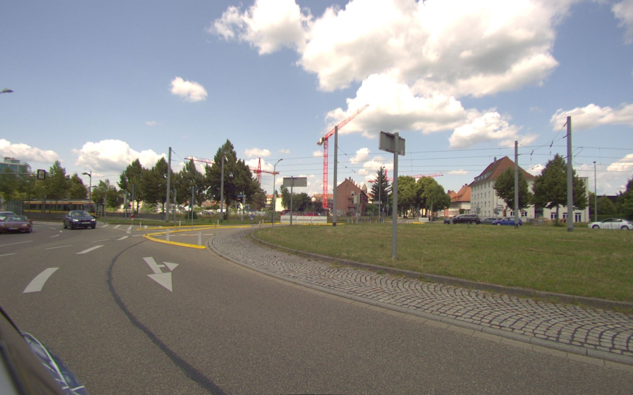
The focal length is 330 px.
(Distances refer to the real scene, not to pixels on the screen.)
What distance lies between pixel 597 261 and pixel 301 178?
68.5 feet

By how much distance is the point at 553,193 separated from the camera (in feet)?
179

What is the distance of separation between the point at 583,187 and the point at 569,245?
55077 mm

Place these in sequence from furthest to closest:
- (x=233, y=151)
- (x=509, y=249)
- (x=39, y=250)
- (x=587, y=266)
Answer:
(x=233, y=151)
(x=39, y=250)
(x=509, y=249)
(x=587, y=266)

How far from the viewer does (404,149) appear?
8.94 metres

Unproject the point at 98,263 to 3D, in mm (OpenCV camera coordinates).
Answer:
(-5930, 1827, 9157)

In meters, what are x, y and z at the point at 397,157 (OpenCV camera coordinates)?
(2.20, -0.96, 8.41)

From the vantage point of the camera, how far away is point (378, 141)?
807 cm

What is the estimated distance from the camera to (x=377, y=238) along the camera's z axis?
44.1 feet

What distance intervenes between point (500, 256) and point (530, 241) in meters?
4.95

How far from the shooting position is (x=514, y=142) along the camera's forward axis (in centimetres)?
3346

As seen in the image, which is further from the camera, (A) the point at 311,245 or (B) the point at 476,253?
(A) the point at 311,245

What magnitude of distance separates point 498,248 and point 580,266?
3.28 m

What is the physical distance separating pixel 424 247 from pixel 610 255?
4806mm

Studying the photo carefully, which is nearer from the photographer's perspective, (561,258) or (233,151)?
(561,258)

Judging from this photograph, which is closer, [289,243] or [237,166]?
[289,243]

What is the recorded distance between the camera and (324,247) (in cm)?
1060

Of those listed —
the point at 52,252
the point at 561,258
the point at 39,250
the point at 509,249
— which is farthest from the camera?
the point at 39,250

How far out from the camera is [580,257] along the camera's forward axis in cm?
850

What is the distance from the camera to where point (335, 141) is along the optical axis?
2855cm

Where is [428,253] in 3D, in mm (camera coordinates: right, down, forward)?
(3354, 1596, 9481)

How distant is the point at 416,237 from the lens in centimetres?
1416

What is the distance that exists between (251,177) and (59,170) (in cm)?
2970
